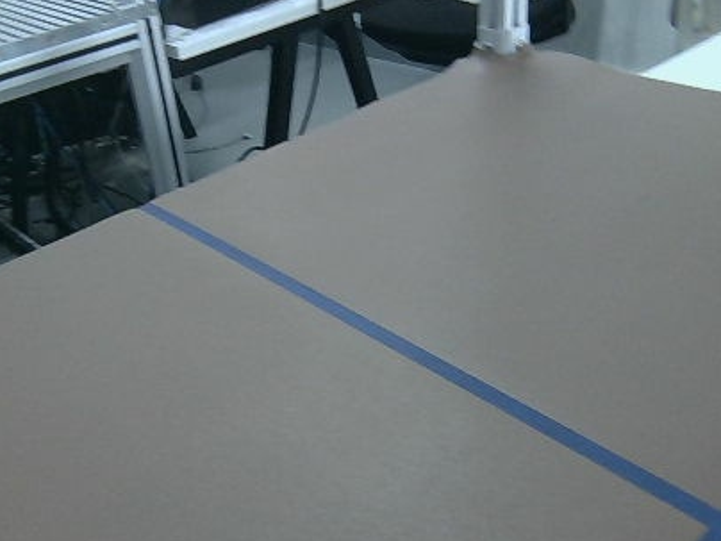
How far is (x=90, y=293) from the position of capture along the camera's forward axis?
18.34 inches

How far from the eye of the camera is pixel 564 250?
0.479 meters

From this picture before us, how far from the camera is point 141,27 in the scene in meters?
1.169

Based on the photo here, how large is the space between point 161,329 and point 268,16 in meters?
1.022

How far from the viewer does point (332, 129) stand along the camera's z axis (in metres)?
0.652

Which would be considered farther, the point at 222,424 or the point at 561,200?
the point at 561,200

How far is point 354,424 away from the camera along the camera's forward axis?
0.366 meters

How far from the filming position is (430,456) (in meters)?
0.347

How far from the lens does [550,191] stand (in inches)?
21.35

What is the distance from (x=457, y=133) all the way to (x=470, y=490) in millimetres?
357

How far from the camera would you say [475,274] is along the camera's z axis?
0.464 m

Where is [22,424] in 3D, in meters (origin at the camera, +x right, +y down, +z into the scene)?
(-0.157, 0.071, 0.375)

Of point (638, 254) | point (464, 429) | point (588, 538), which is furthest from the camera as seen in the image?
point (638, 254)

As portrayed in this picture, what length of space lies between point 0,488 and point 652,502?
0.862ft

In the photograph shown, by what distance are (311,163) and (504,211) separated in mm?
150

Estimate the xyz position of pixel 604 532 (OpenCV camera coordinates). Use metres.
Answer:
(0.089, 0.096, 0.310)

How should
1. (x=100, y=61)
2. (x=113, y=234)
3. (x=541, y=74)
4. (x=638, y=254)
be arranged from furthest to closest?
(x=100, y=61) → (x=541, y=74) → (x=113, y=234) → (x=638, y=254)

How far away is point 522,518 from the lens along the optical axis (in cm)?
31.8

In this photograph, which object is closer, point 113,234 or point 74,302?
point 74,302

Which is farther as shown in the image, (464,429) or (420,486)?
(464,429)

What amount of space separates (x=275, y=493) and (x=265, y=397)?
6.1 cm

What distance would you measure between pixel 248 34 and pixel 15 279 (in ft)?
3.035

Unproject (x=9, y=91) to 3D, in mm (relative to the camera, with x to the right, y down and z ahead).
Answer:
(-459, -234, 1061)
